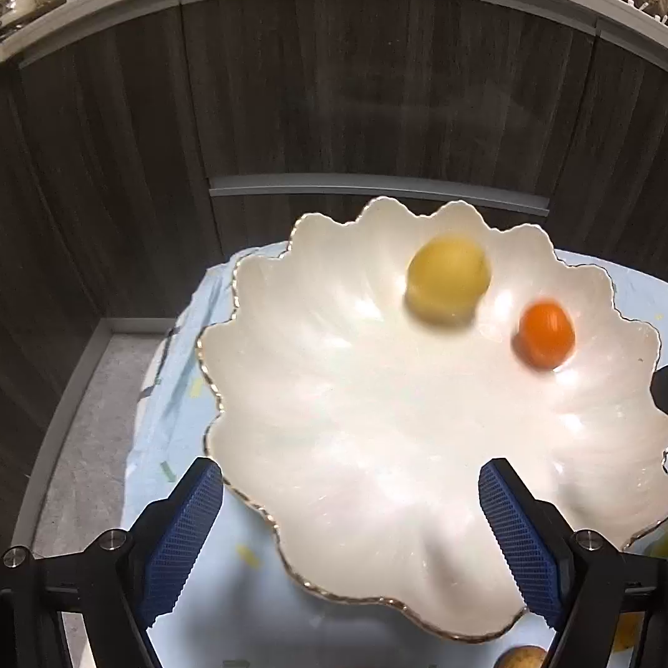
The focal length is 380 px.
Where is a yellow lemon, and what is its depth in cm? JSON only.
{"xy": [450, 269], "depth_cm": 24.8}
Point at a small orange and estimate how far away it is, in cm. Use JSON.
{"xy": [547, 337], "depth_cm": 22.6}
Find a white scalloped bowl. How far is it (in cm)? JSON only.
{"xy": [356, 427], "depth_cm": 22.9}
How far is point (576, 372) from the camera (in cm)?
24.5
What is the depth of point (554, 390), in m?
0.248
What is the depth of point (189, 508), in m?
0.086
